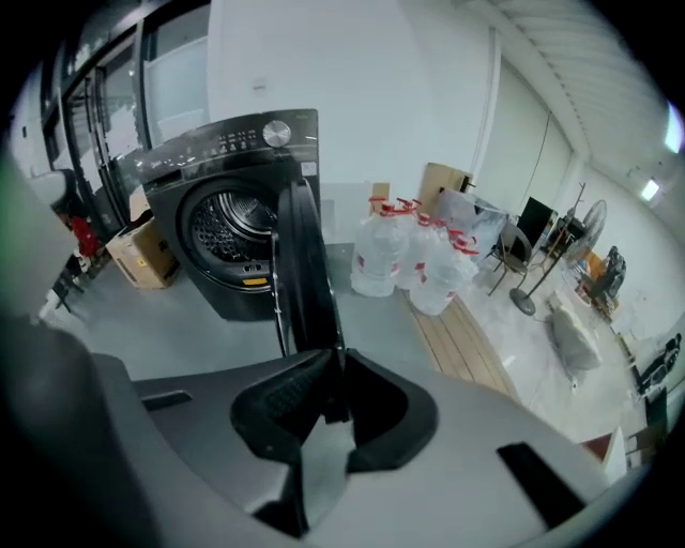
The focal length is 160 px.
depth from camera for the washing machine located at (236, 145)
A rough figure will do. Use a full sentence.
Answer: Seen from the camera, the washing machine located at (236, 145) lies at a depth of 30 centimetres.
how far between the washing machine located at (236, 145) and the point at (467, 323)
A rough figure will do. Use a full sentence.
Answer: Between the washing machine located at (236, 145) and the point at (467, 323), the distance is 149 centimetres.
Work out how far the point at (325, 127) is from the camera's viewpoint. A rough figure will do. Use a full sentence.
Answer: The point at (325, 127) has a depth from the camera of 93 centimetres.
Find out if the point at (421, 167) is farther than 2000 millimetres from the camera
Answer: No.
